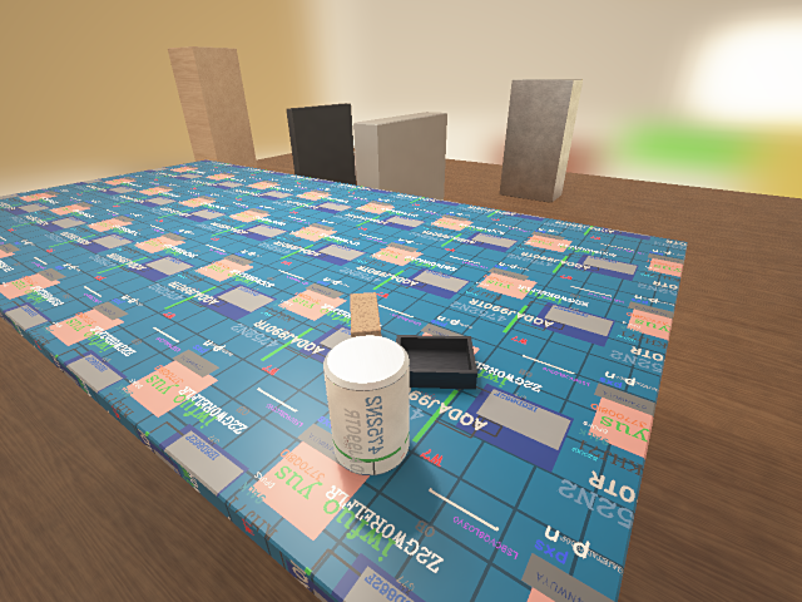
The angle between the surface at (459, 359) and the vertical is 90 deg.
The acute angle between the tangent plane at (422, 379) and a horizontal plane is 90 deg.
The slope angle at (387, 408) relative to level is 90 deg.
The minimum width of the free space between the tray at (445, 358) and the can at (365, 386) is 5.1 cm.
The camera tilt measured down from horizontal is 30 deg.
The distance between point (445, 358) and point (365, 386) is 21.4 cm.
